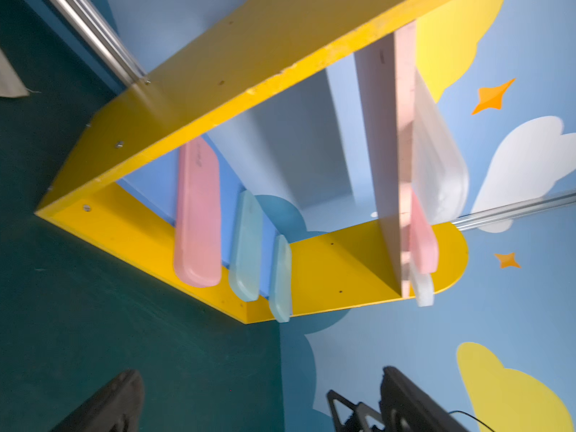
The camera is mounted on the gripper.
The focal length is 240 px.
distance camera to point (517, 121) - 0.589 meters.
estimated 3D distance, point (17, 36) to point (517, 121) - 0.887 meters.
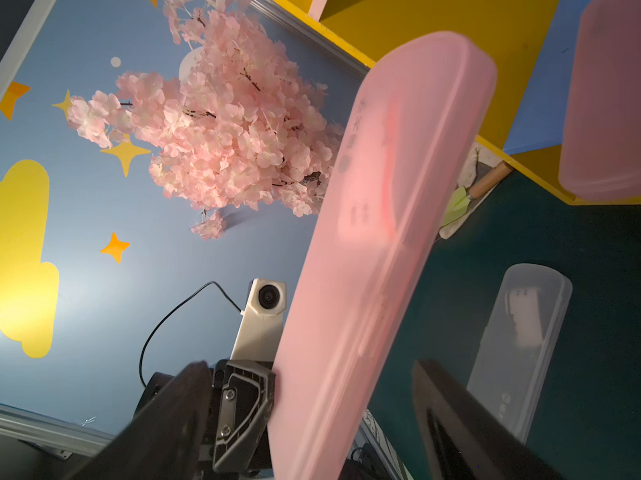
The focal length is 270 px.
distance camera to point (75, 279) - 0.568 meters.
estimated 3D distance, point (593, 440) to point (221, 236) - 0.657 meters.
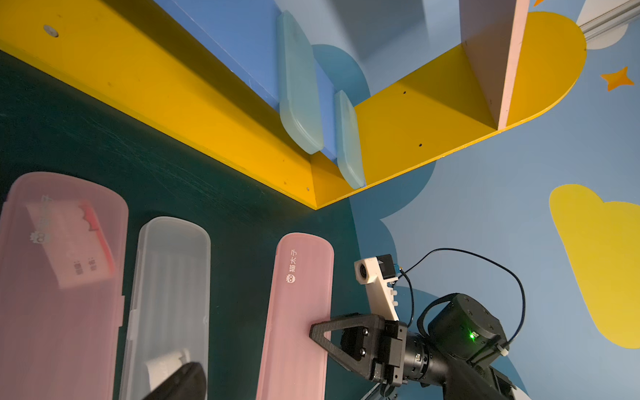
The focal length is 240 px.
distance camera to point (36, 71) - 0.245 meters.
estimated 3D distance, point (153, 314) to point (140, 228) - 0.088 meters.
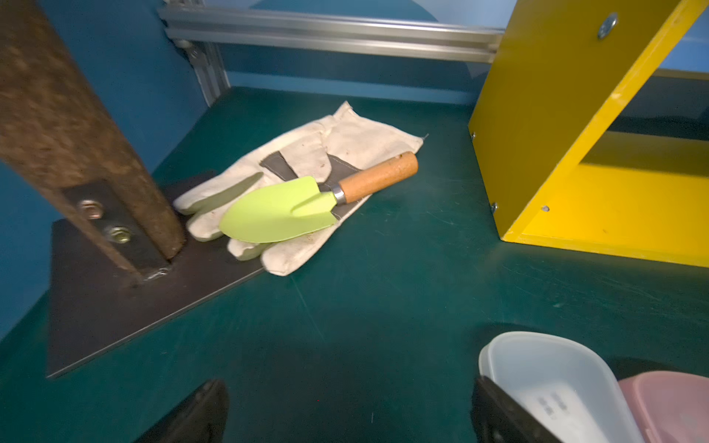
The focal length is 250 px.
distance camera to point (277, 34) - 0.328 meters.
estimated 3D distance, point (277, 34) to point (432, 313) - 0.373 meters.
